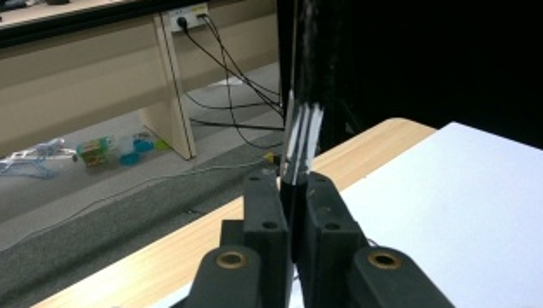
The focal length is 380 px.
the surface at (234, 177) z-depth (m): 1.68
d(the surface at (92, 189), the surface at (234, 177)) (m): 0.66
the surface at (56, 64) range from camera (m): 1.32
camera depth of the surface at (76, 244) (m): 1.38
estimated 3D distance, the surface at (56, 64) to the surface at (76, 244) (m): 0.67
